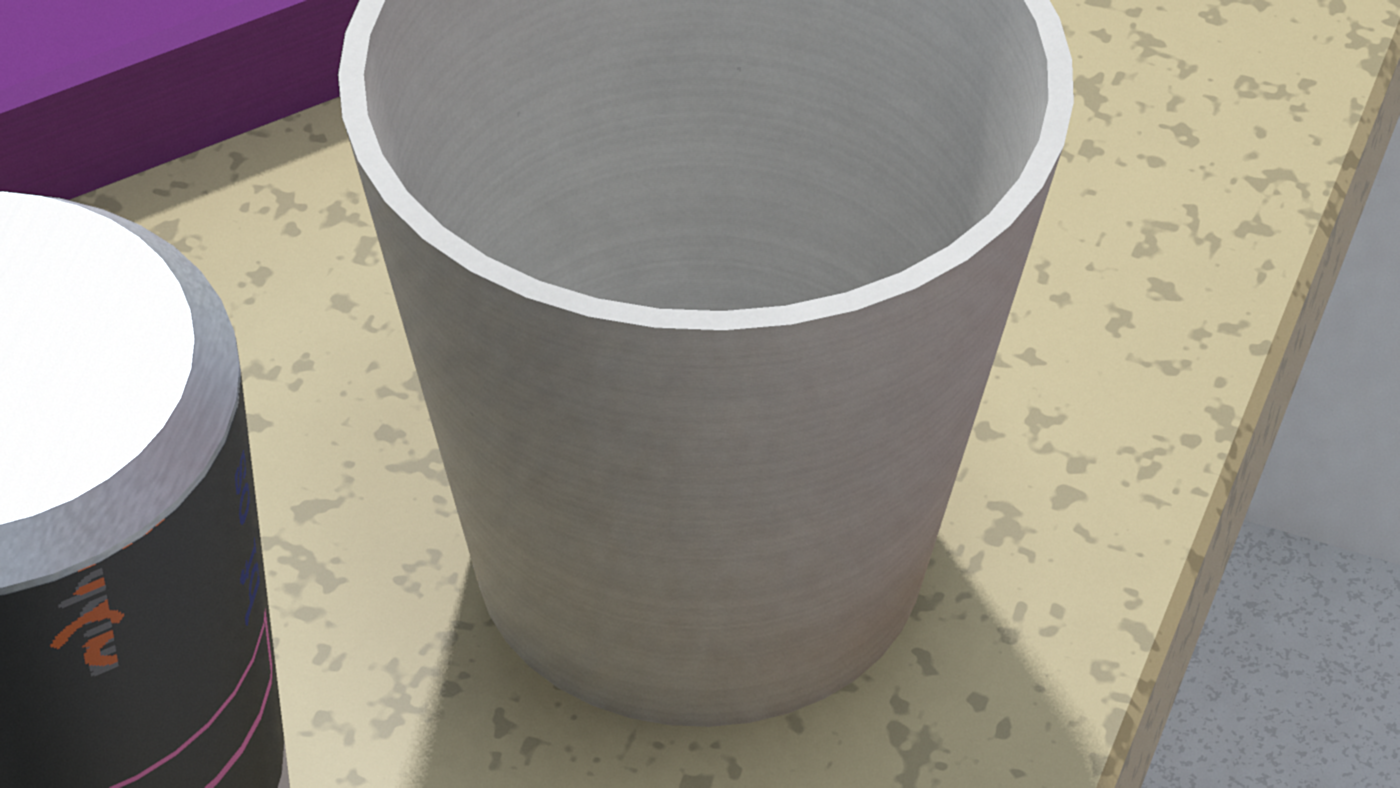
whats closer to the camera point (x=347, y=73) or point (x=1317, y=412) point (x=347, y=73)
Estimate how far from the lens the cup at (x=701, y=435) is. [mm] A rough figure will do. Digits only. 432
Which lies at a shorter distance from the camera: point (x=132, y=170) or point (x=1004, y=198)? point (x=1004, y=198)
From where the camera sits, does point (x=875, y=338) lie nearer than point (x=915, y=252)? Yes.
How much distance separates the camera from point (x=515, y=449)? [mm] A rough figure will do. Digits only. 448
What's the straight distance from point (x=1317, y=412) over to the cup at (x=701, y=435)? [mm] A rough figure will do. Digits only. 1139
